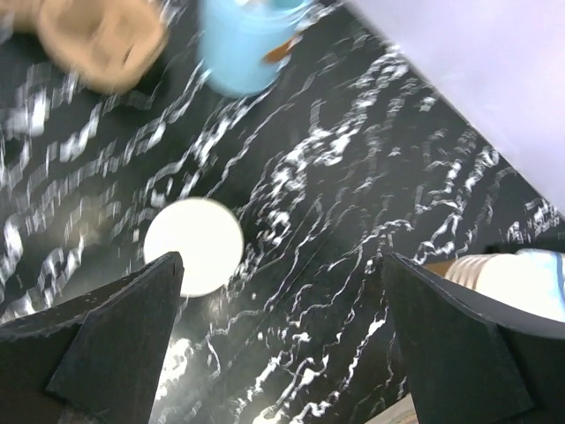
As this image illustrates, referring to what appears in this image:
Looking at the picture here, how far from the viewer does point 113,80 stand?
35.5cm

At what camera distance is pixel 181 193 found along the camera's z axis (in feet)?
1.360

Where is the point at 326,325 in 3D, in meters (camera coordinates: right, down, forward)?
(0.052, 0.141, 0.443)

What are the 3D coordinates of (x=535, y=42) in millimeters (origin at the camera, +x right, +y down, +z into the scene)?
(287, -199, 393)

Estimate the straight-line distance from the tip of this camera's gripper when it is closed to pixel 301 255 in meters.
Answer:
0.298

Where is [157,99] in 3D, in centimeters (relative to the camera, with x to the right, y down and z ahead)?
(-15.7, -14.2, 42.0)

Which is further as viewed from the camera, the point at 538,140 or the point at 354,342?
the point at 538,140

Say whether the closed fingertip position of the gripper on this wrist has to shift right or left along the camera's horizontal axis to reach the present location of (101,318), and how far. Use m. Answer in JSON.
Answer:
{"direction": "left", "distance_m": 0.043}

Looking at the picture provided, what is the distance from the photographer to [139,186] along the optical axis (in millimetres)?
403

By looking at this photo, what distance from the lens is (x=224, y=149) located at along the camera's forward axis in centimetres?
43.4

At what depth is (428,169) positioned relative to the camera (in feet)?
1.678

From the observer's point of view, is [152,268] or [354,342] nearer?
[152,268]

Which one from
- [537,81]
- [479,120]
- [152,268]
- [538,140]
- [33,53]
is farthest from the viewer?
[479,120]

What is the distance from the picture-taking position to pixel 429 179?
51.0 cm

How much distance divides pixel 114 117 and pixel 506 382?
0.442m

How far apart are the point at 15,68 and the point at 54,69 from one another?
0.038 metres

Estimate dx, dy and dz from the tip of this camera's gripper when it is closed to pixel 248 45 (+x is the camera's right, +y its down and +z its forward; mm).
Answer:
(-36, -191, 198)

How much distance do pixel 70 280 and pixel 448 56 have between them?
1.820 feet

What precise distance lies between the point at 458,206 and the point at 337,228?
0.662 ft

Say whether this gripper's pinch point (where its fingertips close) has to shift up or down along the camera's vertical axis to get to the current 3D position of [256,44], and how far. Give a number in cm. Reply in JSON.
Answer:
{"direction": "up", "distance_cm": 19.1}

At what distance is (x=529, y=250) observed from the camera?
0.507 metres

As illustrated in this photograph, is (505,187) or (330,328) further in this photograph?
(505,187)

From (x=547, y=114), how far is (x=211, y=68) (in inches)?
17.32

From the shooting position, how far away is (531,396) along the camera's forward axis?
0.063 metres

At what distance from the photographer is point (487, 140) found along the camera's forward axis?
54.7cm

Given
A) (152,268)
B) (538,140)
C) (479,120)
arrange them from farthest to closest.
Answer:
(479,120)
(538,140)
(152,268)

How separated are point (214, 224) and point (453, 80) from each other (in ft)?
1.357
